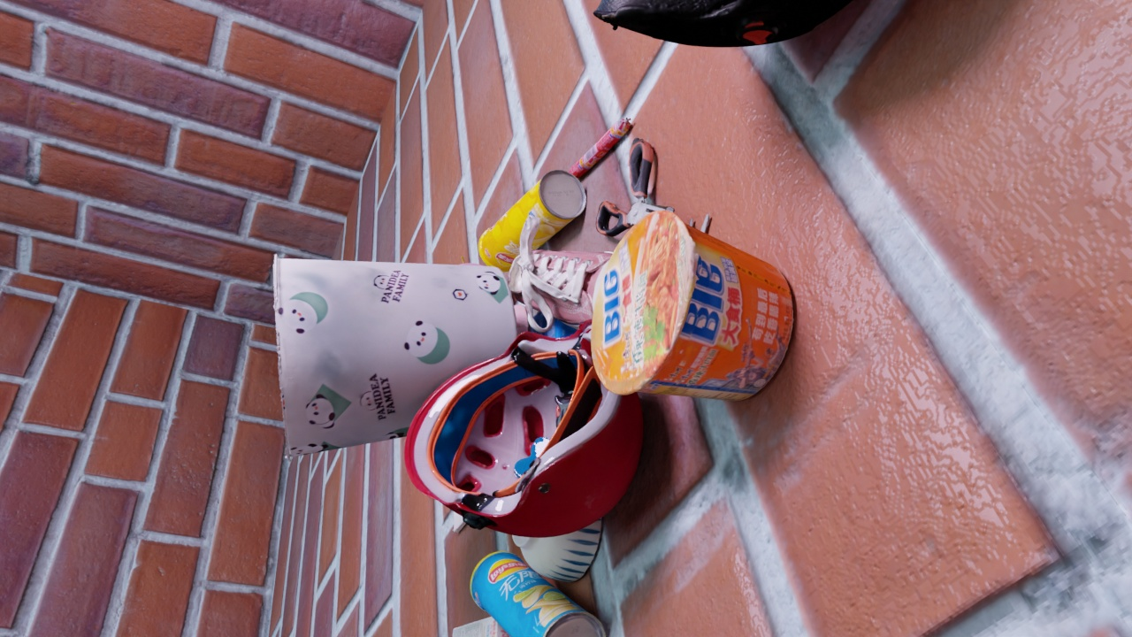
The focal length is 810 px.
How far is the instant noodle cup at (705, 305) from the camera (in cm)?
66.2
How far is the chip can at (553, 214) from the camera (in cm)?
113.3
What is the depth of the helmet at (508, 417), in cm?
79.9
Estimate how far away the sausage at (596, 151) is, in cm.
103.7
